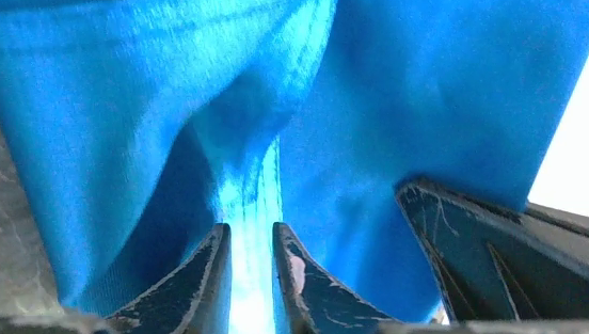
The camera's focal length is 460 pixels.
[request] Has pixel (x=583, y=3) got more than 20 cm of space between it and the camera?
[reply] no
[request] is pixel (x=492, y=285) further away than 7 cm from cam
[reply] yes
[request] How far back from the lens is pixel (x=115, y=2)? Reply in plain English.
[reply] About 8.1 cm from the camera.
